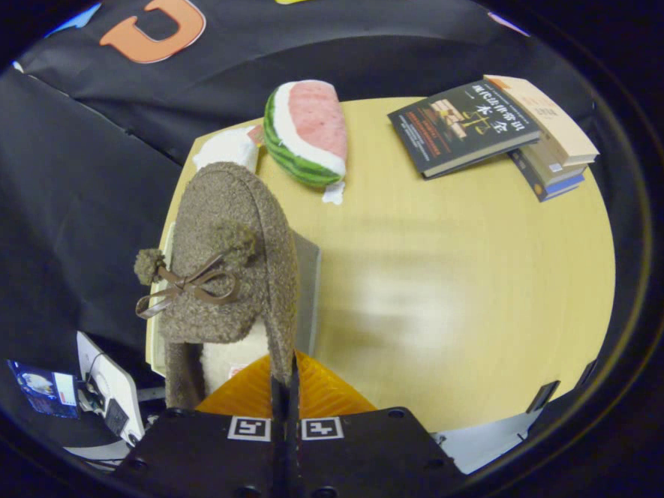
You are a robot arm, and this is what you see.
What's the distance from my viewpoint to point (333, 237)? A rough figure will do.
~42 cm.
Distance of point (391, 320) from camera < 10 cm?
No.
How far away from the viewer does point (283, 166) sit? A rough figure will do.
~40 cm.
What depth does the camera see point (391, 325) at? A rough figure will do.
~35 cm.
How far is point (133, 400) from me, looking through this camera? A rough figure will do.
~42 cm.
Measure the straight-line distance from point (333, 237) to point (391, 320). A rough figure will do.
~19 cm.
